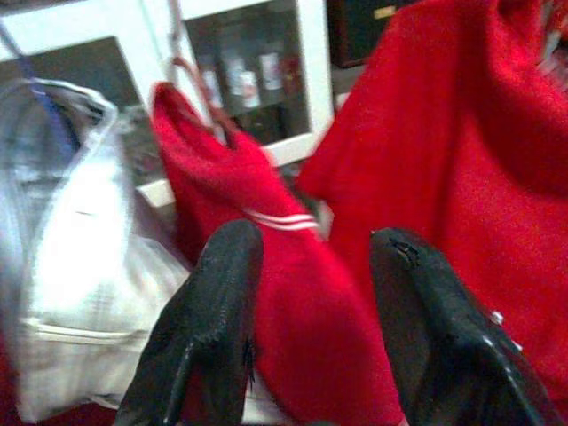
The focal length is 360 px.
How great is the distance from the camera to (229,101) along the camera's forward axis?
2.843 feet

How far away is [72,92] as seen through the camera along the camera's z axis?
0.842 feet

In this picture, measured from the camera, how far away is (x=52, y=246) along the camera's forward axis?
0.193 meters

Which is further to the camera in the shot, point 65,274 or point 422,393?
point 65,274

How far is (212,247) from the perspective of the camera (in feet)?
0.262

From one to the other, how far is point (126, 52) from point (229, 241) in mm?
744

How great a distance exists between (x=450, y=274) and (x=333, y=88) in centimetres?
90.9

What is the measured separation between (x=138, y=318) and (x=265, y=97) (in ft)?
2.497

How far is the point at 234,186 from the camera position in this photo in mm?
240

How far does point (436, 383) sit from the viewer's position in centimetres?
6.3

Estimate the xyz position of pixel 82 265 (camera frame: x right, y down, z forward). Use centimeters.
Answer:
(-11.2, 2.9, 19.5)

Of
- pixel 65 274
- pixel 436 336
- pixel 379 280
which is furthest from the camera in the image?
pixel 65 274

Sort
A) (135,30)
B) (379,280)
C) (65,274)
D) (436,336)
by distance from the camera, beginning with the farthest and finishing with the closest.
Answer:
(135,30), (65,274), (379,280), (436,336)

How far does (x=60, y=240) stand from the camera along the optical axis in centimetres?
19.5

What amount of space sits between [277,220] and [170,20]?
0.633 meters

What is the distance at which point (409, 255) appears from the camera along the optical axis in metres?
0.077

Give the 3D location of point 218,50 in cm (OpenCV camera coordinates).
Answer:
(-15.1, -35.5, 78.3)

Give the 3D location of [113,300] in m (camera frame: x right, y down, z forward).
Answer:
(-0.097, 0.049, 0.200)

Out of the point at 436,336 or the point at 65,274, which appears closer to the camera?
the point at 436,336

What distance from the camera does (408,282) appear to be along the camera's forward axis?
7.3 cm

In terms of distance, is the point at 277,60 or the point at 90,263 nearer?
the point at 90,263

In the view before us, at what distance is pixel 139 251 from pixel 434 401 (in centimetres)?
20.9
